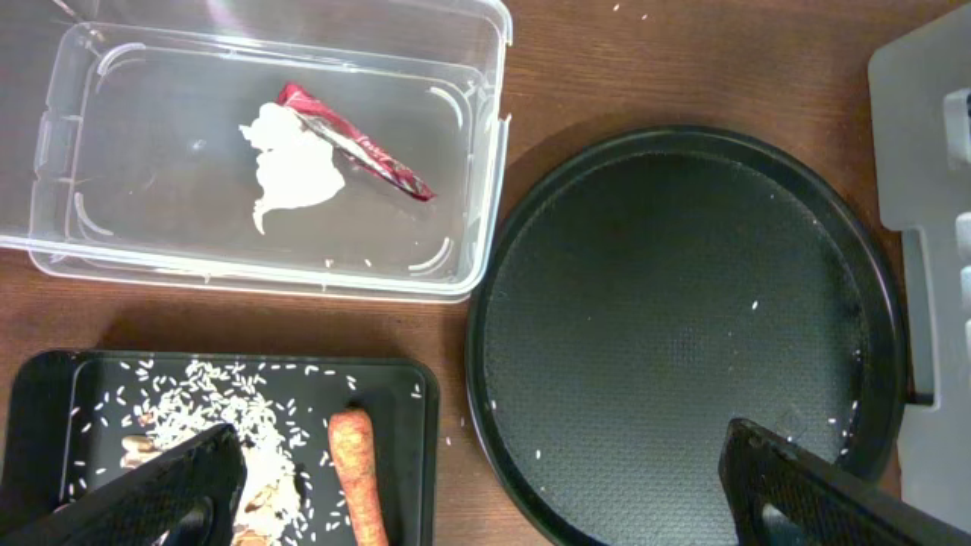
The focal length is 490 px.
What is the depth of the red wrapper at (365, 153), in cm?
35.4
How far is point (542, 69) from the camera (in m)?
0.41
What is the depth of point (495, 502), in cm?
37.4
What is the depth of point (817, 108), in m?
0.44
